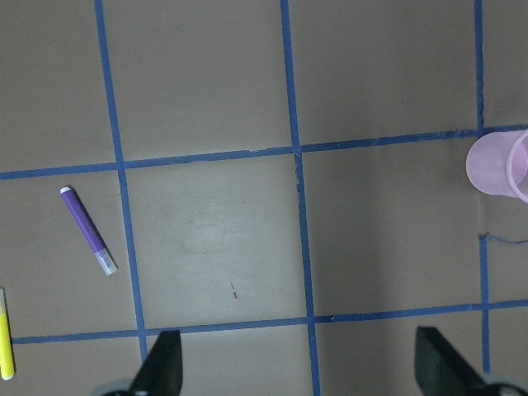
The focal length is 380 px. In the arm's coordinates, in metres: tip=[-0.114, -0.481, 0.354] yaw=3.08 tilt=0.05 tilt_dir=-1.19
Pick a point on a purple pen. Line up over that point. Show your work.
Purple pen: at (87, 230)
Going straight down, the gripper lands at: (283, 222)
Gap right in the picture ≈ -0.268 m
Gap up in the picture ≈ -0.006 m
Picture right, in the arm's axes = (cos(yaw), sin(yaw)) = (cos(3.08), sin(3.08)) = (-0.998, 0.062)
Picture up, in the arm's axes = (-sin(yaw), cos(yaw)) = (-0.062, -0.998)
Move = gap right × picture right + gap up × picture up = -0.268 × (-0.998, 0.062) + (-0.006) × (-0.062, -0.998) = (0.268, -0.011) m
Goal = tip + move = (-0.114, -0.481) + (0.268, -0.011) = (0.154, -0.492) m
Distance to move = √(0.268² + (-0.011)²) = 0.268 m
Already lined up (within 0.02 m)? 0.268 ≥ 0.02, so no
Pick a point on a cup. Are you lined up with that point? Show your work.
Cup: at (500, 165)
Going straight down, the gripper lands at: (283, 222)
Gap right in the picture ≈ 0.239 m
Gap up in the picture ≈ 0.073 m
Picture right, in the arm's axes = (cos(yaw), sin(yaw)) = (cos(3.08), sin(3.08)) = (-0.998, 0.062)
Picture up, in the arm's axes = (-sin(yaw), cos(yaw)) = (-0.062, -0.998)
Move = gap right × picture right + gap up × picture up = 0.239 × (-0.998, 0.062) + 0.073 × (-0.062, -0.998) = (-0.243, -0.058) m
Goal = tip + move = (-0.114, -0.481) + (-0.243, -0.058) = (-0.357, -0.539) m
Distance to move = √((-0.243)² + (-0.058)²) = 0.250 m
Lined up (within 0.02 m)? 0.250 ≥ 0.02, so no
